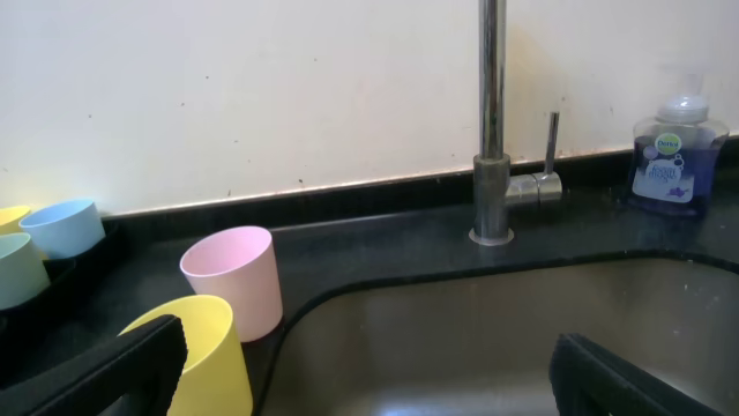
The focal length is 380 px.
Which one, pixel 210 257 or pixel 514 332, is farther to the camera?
pixel 514 332

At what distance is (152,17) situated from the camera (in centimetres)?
43.7

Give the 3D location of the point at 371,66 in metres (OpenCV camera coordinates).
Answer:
(0.004, -0.176, 0.456)

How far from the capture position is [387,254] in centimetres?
43.7

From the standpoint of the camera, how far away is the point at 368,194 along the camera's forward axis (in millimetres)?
508

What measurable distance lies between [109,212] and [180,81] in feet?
0.735

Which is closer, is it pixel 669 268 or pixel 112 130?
pixel 669 268

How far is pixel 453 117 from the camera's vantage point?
1.576 feet

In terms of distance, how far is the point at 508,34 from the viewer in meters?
0.438

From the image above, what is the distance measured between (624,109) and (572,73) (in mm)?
86

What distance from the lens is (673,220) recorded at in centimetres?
41.6

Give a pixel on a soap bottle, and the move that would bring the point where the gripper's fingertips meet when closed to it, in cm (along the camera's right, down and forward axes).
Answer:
(667,150), offset (32.5, -10.1, 30.9)

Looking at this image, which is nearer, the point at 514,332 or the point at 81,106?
the point at 514,332

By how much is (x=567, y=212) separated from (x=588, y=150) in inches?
3.87

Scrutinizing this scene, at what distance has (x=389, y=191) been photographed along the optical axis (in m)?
0.505

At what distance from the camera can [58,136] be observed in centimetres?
49.3

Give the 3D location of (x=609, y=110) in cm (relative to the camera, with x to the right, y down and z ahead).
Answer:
(30.5, -12.8, 47.4)

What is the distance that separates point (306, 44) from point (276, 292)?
0.291m
